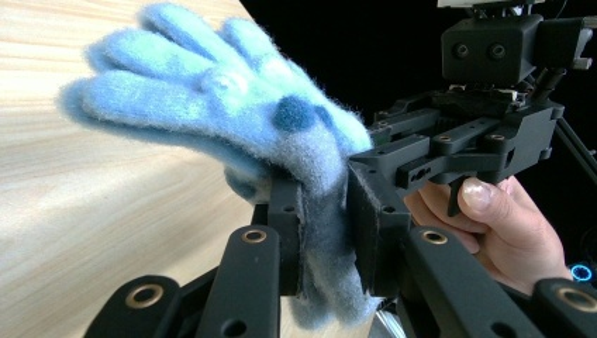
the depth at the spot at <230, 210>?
It's about 0.268 m away.
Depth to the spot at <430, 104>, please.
Maybe 0.191 m.
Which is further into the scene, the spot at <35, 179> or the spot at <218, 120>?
The spot at <35, 179> is farther.
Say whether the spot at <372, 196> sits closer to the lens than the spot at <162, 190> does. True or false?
True
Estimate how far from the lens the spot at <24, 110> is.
About 0.191 m.
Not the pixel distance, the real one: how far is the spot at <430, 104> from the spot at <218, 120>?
approx 0.149 m
